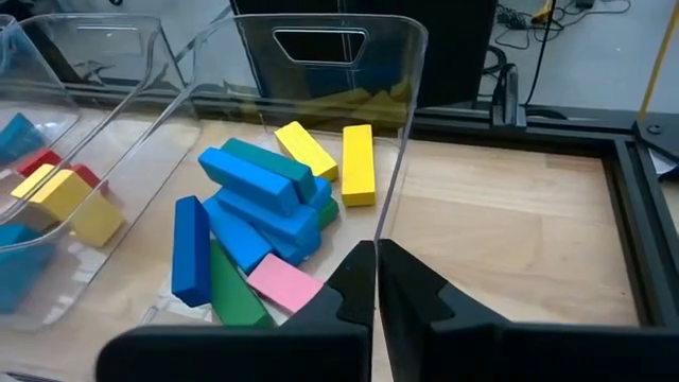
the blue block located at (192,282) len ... 2.8in
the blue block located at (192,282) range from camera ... 7.6in
